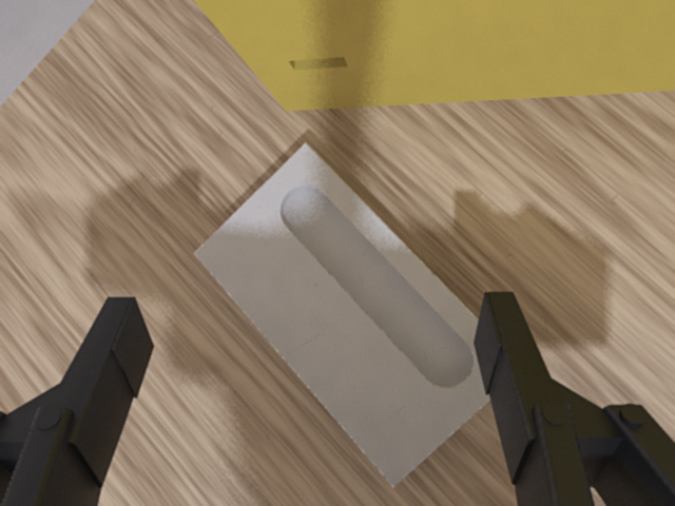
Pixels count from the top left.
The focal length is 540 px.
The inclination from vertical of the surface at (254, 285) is 90 degrees.
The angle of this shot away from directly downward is 13 degrees.
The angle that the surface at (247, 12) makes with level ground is 90 degrees.
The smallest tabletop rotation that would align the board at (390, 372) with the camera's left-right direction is 47 degrees.
